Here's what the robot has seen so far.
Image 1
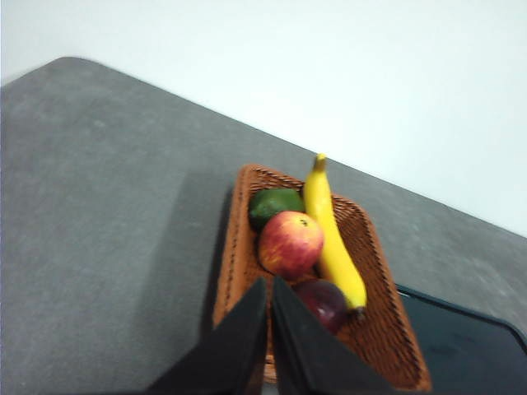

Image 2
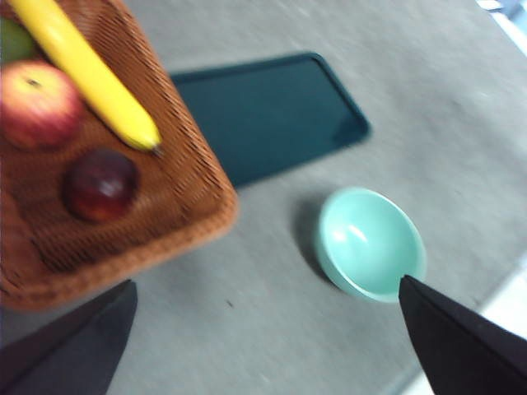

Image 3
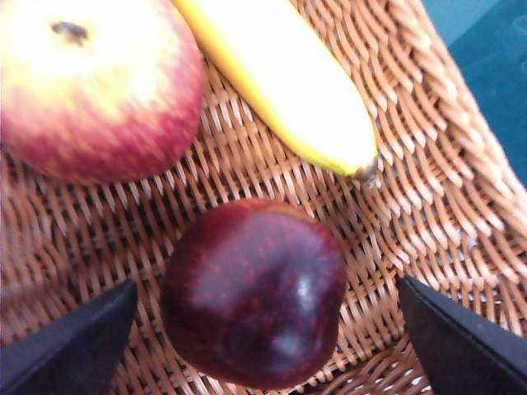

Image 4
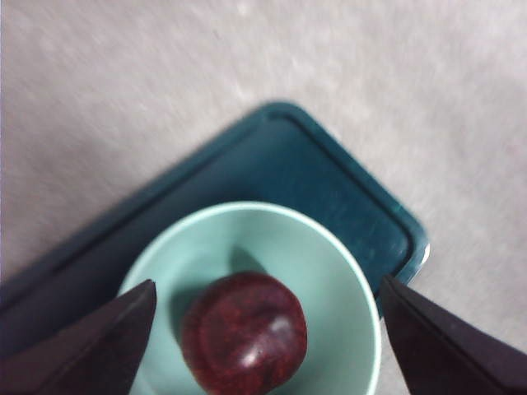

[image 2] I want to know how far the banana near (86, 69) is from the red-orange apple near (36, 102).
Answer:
~7.1 centimeters
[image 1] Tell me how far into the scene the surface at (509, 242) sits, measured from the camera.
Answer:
~86.8 centimeters
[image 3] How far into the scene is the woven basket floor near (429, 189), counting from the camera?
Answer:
~14.8 centimeters
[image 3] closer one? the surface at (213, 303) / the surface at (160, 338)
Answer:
the surface at (213, 303)
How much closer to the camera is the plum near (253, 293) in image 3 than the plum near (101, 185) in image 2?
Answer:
19.1 centimeters
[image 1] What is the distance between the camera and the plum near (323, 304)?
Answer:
~33.1 centimeters
